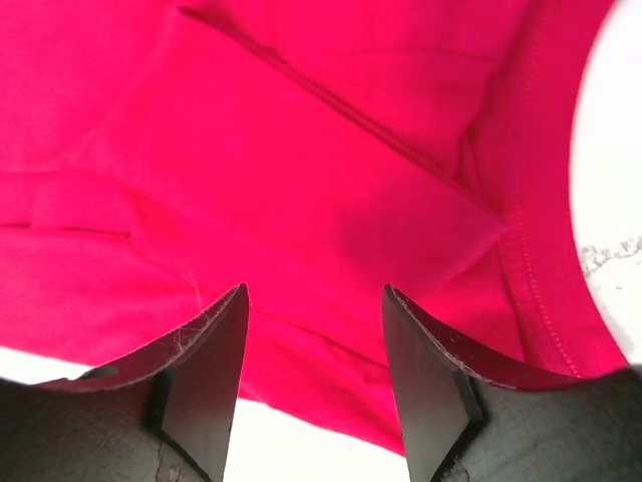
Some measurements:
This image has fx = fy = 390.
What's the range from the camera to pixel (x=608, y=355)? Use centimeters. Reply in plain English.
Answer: Along the camera's viewing axis, pixel (x=608, y=355) is 15.4cm out.
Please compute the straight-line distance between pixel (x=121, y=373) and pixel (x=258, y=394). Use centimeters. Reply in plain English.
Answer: Measured point to point, pixel (x=121, y=373) and pixel (x=258, y=394) are 16.2cm apart.
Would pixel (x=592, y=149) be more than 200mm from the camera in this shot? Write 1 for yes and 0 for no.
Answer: 0
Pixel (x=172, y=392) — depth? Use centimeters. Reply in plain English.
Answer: The depth of pixel (x=172, y=392) is 7.3cm.
